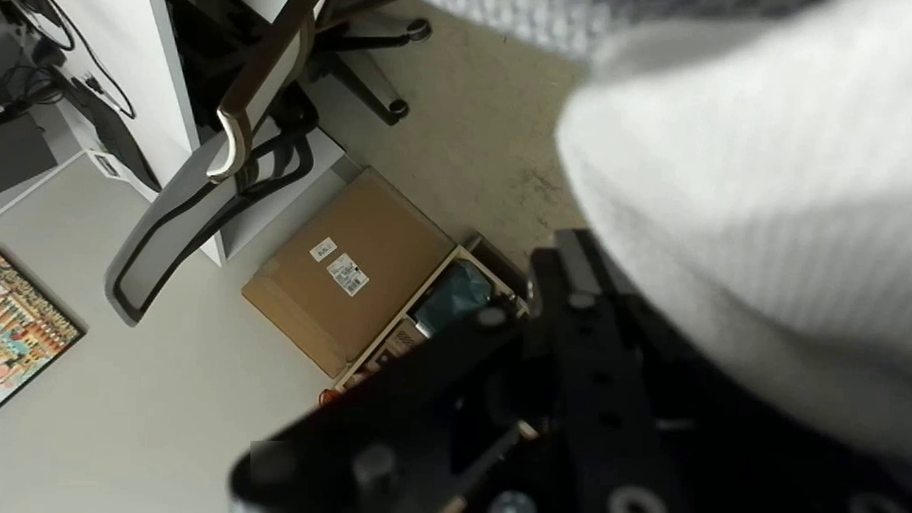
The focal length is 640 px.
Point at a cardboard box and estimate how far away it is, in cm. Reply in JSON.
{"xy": [354, 263], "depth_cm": 230.5}
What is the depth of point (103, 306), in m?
2.12
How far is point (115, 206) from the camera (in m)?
2.25
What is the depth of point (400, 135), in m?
2.25
